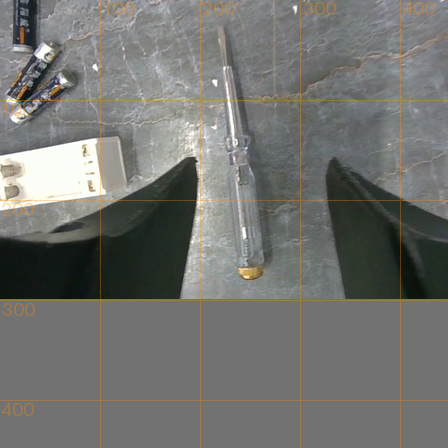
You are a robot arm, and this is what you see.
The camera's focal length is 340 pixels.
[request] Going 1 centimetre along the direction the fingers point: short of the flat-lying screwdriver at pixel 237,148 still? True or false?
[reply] true
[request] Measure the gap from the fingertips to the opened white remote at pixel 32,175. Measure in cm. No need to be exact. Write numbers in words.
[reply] thirteen centimetres
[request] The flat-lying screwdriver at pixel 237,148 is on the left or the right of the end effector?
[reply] left
